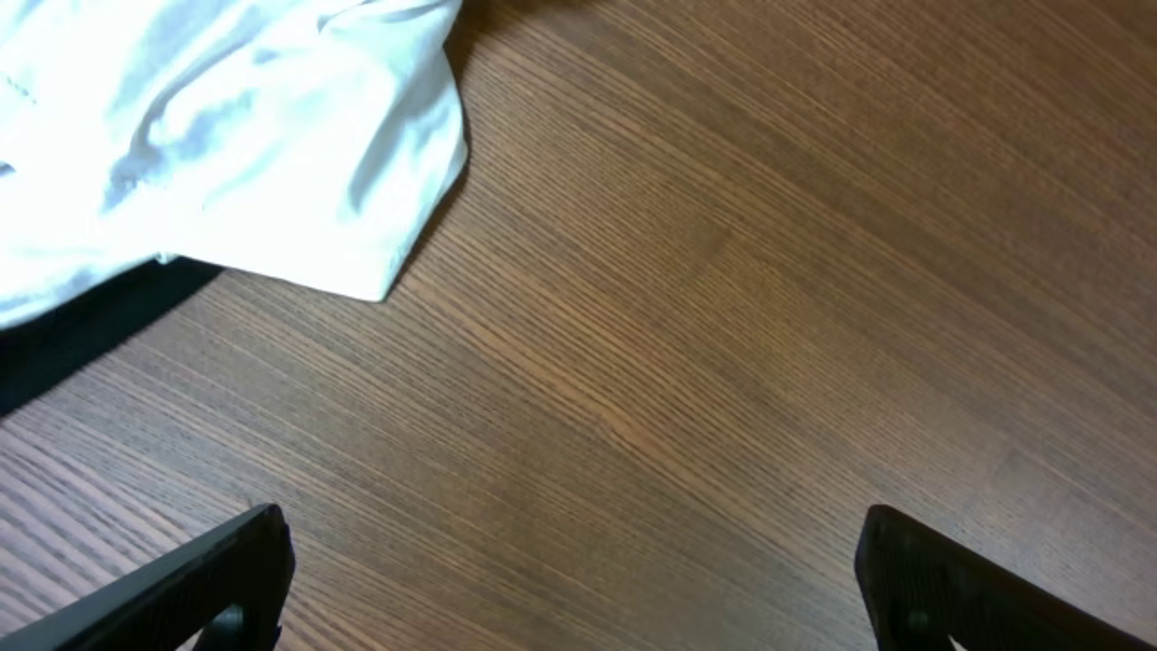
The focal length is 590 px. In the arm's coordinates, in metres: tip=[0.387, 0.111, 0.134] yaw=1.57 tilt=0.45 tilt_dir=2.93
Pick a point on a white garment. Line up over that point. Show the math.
White garment: at (230, 129)
Spot straight below the gripper: (541, 403)
Gap right in the image ≈ -0.104 m
Gap up in the image ≈ 0.096 m
Image right, in the arm's axes = (cos(yaw), sin(yaw)) = (cos(1.57), sin(1.57)) = (0.001, 1.000)
Image up, in the arm's axes = (-sin(yaw), cos(yaw)) = (-1.000, 0.001)
Move = gap right × image right + gap up × image up = -0.104 × (0.001, 1.000) + 0.096 × (-1.000, 0.001) = (-0.096, -0.104) m
Target = tip + move = (0.387, 0.111) + (-0.096, -0.104) = (0.291, 0.007) m
Length of the move = √((-0.096)² + (-0.104)²) = 0.142 m
Lined up before moving (within 0.02 m)? 0.142 ≥ 0.02, so no
